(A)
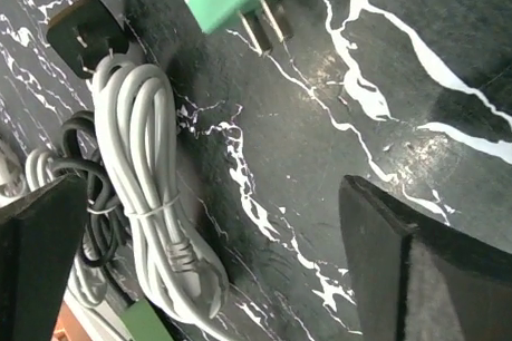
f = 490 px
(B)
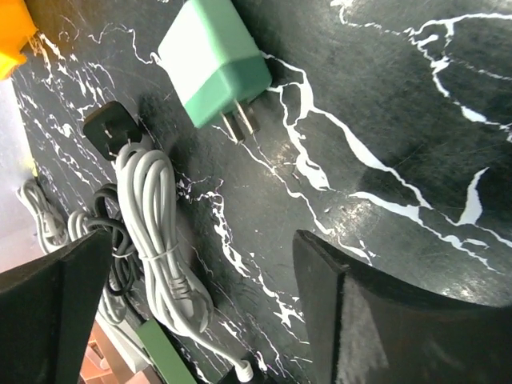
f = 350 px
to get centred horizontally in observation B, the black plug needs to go right.
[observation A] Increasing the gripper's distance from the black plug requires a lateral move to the right.
